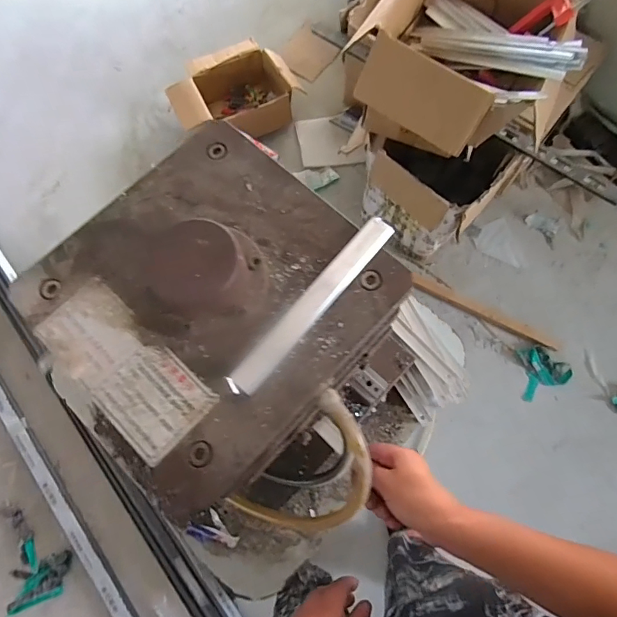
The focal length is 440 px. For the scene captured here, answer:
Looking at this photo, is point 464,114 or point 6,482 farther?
point 6,482

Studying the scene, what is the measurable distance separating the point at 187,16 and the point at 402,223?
1.436 metres

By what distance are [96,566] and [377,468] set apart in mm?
1209

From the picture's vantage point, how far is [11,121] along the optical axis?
5.974ft

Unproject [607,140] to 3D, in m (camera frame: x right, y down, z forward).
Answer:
(1.082, -0.610, 1.596)

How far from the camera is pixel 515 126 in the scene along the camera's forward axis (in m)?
1.310

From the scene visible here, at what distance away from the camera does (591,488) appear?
1322 mm

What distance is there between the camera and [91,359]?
0.310m

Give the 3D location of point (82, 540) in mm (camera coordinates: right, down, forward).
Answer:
(-658, 675, 1280)

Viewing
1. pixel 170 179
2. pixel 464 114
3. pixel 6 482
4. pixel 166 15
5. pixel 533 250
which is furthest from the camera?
pixel 166 15

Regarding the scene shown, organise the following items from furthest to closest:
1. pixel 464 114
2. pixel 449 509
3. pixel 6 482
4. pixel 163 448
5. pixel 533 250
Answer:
1. pixel 533 250
2. pixel 6 482
3. pixel 464 114
4. pixel 449 509
5. pixel 163 448

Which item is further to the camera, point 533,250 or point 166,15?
point 166,15

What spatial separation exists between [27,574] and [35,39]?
7.046 ft

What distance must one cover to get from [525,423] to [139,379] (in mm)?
1376

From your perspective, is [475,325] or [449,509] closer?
[449,509]

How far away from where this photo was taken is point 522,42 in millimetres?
996

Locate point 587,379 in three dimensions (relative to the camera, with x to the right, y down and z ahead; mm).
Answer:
(921, 235, 1455)

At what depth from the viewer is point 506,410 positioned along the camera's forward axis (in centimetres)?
139.8

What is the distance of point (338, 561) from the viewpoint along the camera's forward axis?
1.223 metres

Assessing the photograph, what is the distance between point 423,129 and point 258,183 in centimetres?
85.7

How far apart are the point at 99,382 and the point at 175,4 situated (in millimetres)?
2287

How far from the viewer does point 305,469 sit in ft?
1.622

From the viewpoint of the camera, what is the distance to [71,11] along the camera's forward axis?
203.0 cm
